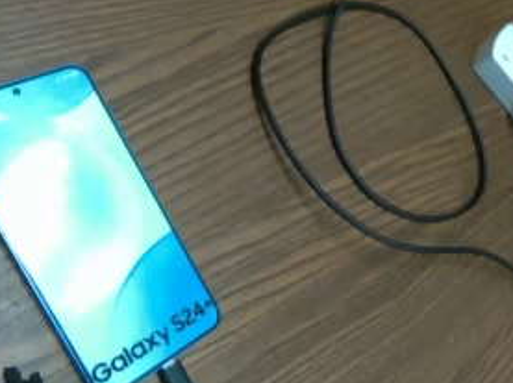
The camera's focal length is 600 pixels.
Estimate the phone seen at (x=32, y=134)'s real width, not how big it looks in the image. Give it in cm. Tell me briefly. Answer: Measured across, the phone seen at (x=32, y=134) comes to 7.3 centimeters.
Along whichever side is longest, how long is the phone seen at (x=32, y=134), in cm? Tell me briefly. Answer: Tip to tip, the phone seen at (x=32, y=134) measures about 15.6 centimeters.
